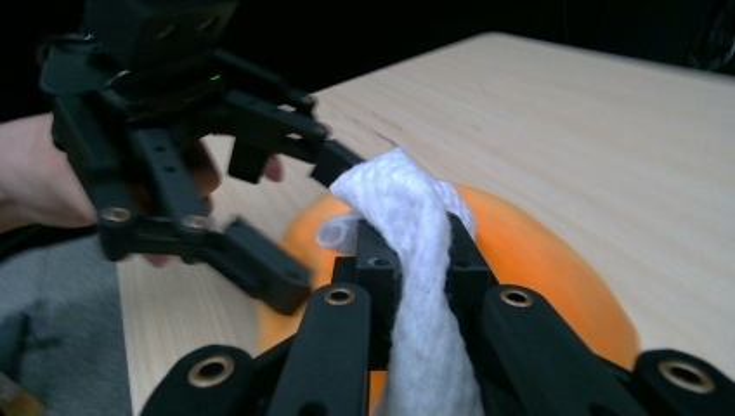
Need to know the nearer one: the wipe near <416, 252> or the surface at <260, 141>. wipe near <416, 252>
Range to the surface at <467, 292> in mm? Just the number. 74
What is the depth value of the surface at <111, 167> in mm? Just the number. 125
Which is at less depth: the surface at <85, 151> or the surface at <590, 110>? surface at <85, 151>
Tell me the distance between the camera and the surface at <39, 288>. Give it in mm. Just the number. 1275
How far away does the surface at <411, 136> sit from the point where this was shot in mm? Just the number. 390
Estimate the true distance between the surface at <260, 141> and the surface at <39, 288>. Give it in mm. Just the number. 1561
